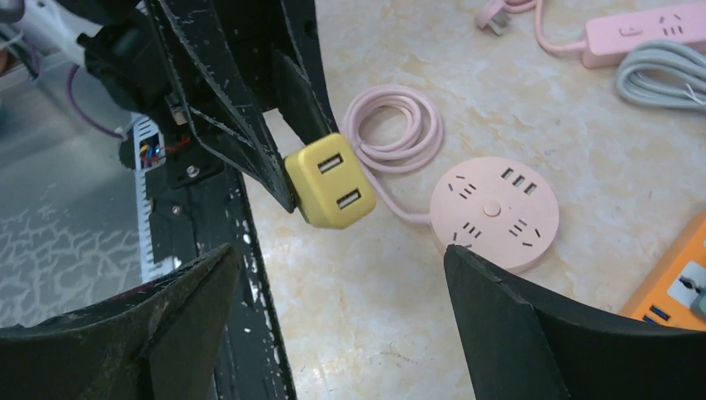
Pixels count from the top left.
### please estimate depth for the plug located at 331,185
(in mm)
158 mm

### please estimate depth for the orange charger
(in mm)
258 mm

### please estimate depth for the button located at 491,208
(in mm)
316 mm

